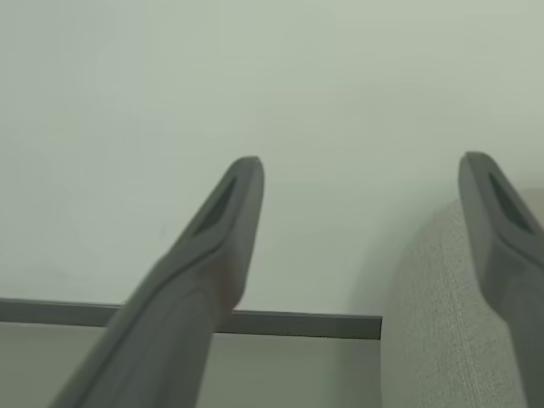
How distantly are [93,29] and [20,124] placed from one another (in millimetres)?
156

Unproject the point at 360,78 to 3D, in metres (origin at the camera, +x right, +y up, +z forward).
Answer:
(0.087, 0.124, 0.476)

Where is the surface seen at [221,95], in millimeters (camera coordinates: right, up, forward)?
(-52, 112, 514)

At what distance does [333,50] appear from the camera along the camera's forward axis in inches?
18.27

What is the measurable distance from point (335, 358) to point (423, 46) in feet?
1.47

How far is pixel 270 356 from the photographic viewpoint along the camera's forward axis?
28.18 inches

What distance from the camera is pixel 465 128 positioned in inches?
19.26

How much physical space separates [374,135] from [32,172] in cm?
40.4

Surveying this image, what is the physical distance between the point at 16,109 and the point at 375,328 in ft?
1.71

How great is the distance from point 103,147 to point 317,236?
267 millimetres

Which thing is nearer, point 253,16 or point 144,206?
point 253,16

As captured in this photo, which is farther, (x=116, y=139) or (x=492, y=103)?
(x=116, y=139)

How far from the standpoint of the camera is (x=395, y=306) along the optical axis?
0.46 meters

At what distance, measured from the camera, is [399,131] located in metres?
0.50

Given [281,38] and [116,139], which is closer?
[281,38]

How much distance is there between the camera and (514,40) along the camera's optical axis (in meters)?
0.43

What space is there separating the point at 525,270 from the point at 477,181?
0.078 ft

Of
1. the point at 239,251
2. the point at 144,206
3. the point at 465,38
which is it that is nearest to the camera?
the point at 239,251

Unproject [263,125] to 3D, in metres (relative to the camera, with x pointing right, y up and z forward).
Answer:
(-0.009, 0.083, 0.527)

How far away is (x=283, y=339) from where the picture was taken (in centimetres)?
73.4

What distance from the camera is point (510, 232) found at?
0.268ft

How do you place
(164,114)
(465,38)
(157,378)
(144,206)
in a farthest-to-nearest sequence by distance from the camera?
(144,206) → (164,114) → (465,38) → (157,378)

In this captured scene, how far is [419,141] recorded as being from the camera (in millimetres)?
508
